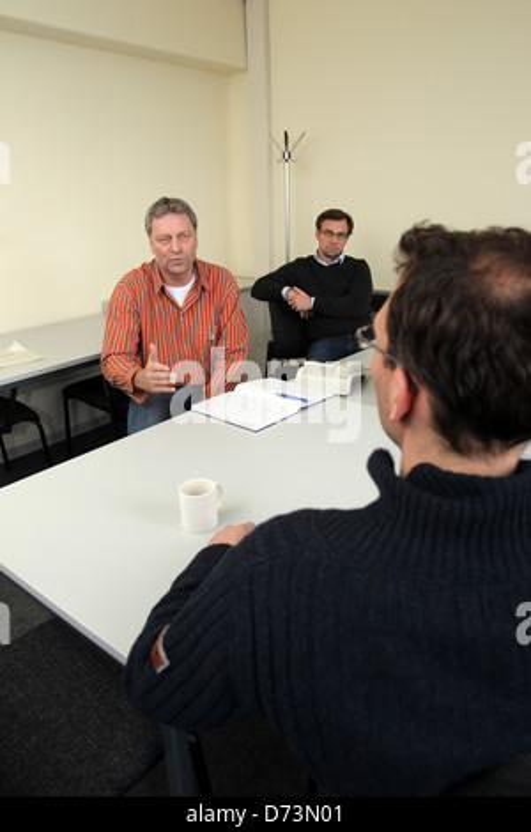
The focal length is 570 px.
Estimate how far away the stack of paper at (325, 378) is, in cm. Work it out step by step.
Opposite edges: (295, 380), (361, 376)
Physical span ≈ 24.0 cm
Span in the image = sqrt((361 - 295)^2 + (380 - 376)^2) = 66 px
Depth = focal length * physical span / span in the image = 570 * 24.0 / 66 = 207.3 cm
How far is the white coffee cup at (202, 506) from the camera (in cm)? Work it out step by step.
Opposite edges: (200, 477), (200, 535)
Physical span ≈ 12.1 cm
Span in the image = 535 - 477 = 58 px
Depth = focal length * physical span / span in the image = 570 * 12.1 / 58 = 118.9 cm
